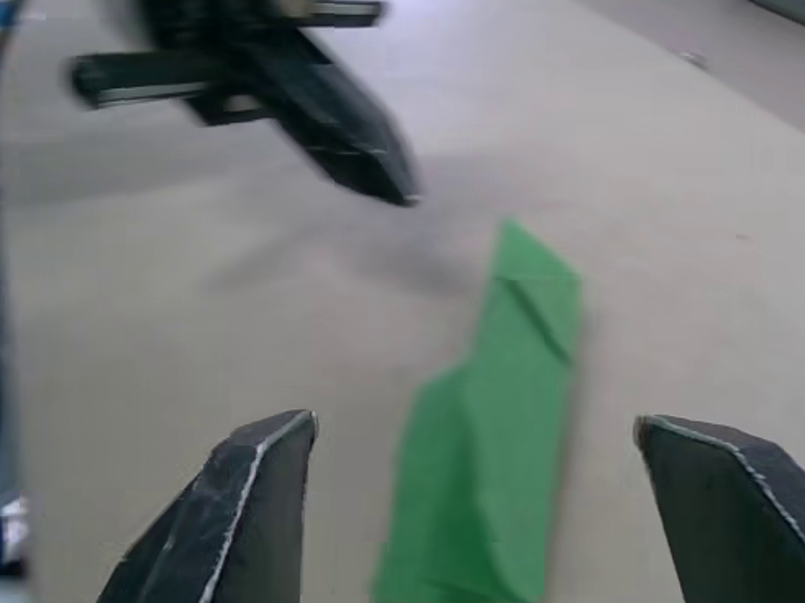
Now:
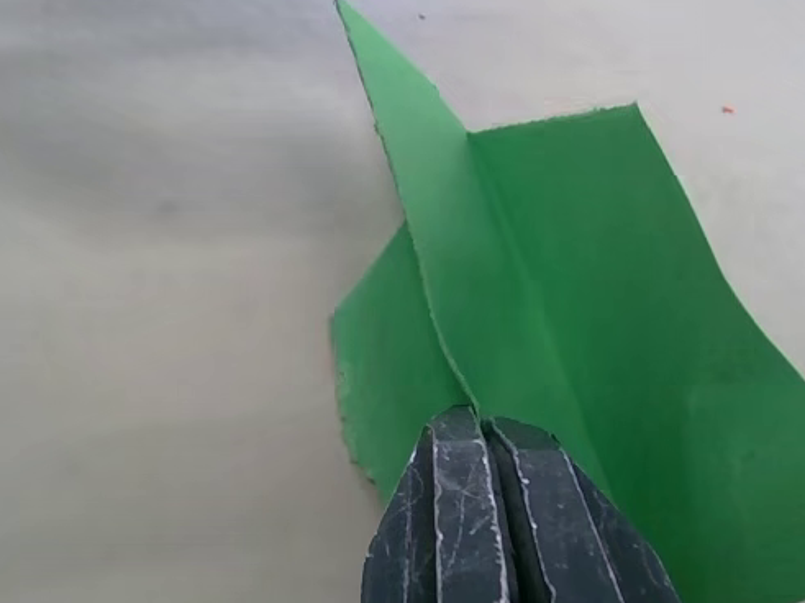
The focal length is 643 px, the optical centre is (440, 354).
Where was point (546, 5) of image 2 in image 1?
[616, 183]
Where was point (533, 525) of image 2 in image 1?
on the gripper
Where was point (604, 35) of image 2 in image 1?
[661, 198]
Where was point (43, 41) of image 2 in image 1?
[313, 270]
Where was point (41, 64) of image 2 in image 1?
[316, 285]
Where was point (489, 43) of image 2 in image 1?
[582, 220]
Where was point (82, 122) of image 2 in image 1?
[349, 317]
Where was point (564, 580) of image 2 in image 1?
on the gripper
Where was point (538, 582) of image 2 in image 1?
on the gripper
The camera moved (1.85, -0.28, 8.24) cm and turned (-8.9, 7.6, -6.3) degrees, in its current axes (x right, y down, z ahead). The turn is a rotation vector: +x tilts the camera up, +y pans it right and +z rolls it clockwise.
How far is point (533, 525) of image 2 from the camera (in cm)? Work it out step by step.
Match in image 1: it moves with the camera, so can't triangulate
Depth by eye ≈ 6.6 cm
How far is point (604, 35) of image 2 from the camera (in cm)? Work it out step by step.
Match in image 1: (661, 198)
Lens distortion: small
Without the rotation = (661, 198) rotated by (8.9, -7.6, 6.3) degrees = (599, 117)
Disparity in y = 117 - 35 = 82 px
Pixels from centre = 117 - 354 = -237 px
Depth = (focal length * move down - pixels from centre * move ahead) / disparity = (643 * (-0.28) - (-237) * 8.24) / 82 = (-180.04 - (-1952.88)) / 82 = 1772.84 / 82 = 21.6 cm
